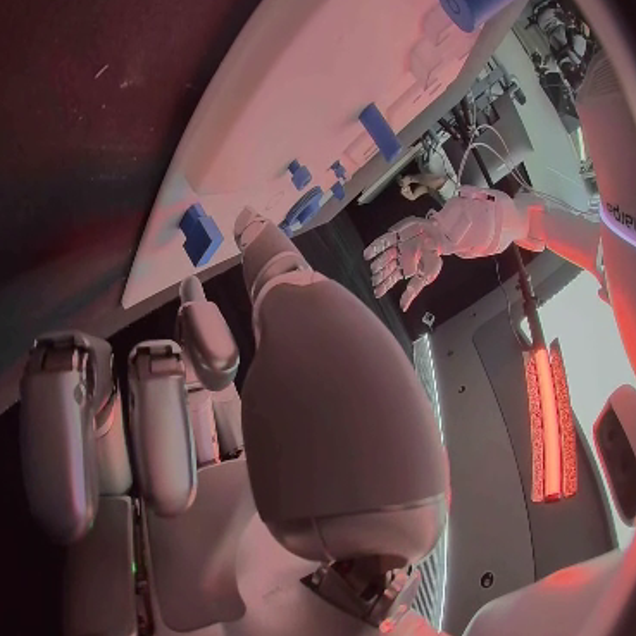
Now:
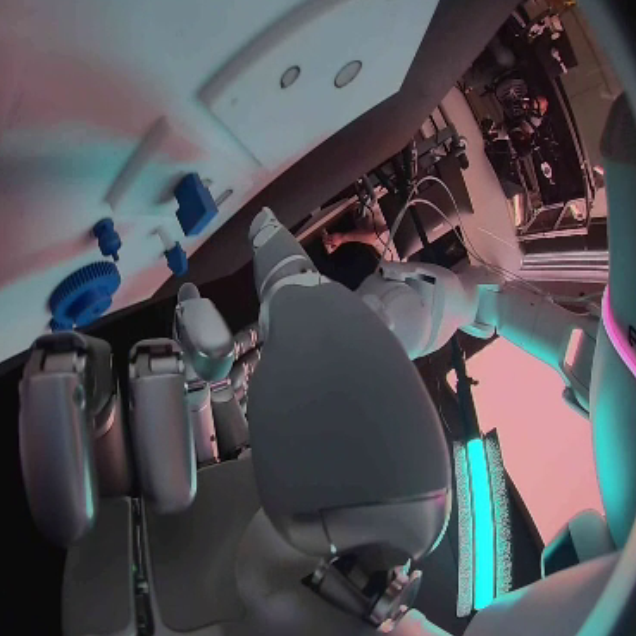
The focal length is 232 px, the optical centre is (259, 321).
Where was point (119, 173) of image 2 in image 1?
[355, 138]
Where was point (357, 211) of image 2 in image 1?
[423, 157]
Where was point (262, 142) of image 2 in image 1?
[398, 123]
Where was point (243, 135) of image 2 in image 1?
[395, 122]
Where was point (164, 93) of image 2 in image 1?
[382, 109]
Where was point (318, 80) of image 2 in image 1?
[424, 96]
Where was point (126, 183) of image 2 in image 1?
[358, 142]
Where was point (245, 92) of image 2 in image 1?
[403, 107]
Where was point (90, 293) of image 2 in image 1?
[313, 202]
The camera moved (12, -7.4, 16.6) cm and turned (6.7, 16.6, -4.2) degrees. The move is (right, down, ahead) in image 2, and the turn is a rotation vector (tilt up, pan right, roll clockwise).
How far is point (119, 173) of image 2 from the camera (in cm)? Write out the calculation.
Same point in image 1: (355, 138)
Lens distortion: too large to triangulate
Depth by eye ~ 9.5 cm
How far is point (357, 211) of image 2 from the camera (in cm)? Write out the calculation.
Same point in image 1: (423, 157)
Lens distortion: too large to triangulate
Depth by eye ~ 144.7 cm
